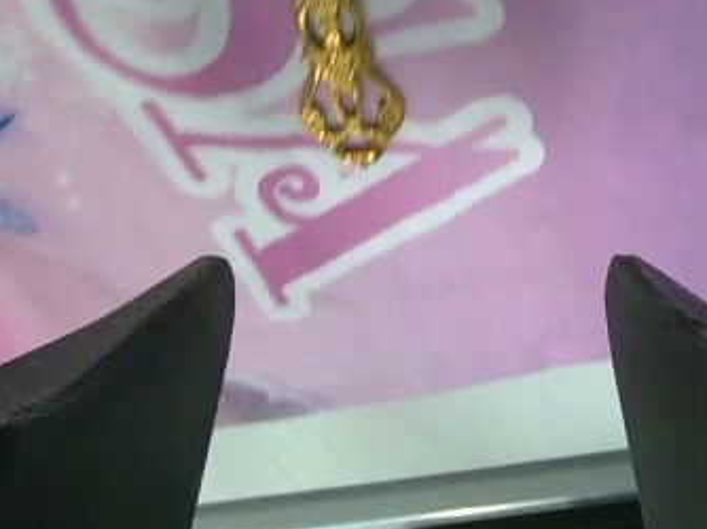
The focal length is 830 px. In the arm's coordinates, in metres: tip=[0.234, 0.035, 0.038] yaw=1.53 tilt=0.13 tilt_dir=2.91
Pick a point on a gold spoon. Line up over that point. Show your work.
Gold spoon: at (346, 79)
Going straight down, the gripper lands at: (415, 148)
Gap right in the image ~ -0.014 m
Gap up in the image ~ 0.018 m
Image right, in the arm's axes = (cos(yaw), sin(yaw)) = (cos(1.53), sin(1.53)) = (0.041, 0.999)
Image up, in the arm's axes = (-sin(yaw), cos(yaw)) = (-0.999, 0.041)
Move = gap right * image right + gap up * image up = -0.014 * (0.041, 0.999) + 0.018 * (-0.999, 0.041) = (-0.019, -0.013) m
New position = tip + move = (0.234, 0.035) + (-0.019, -0.013) = (0.215, 0.022) m
Length of the move = sqrt((-0.019)**2 + (-0.013)**2) = 0.023 m
Lined up before the move (within 0.02 m)? 0.023 >= 0.02, so no
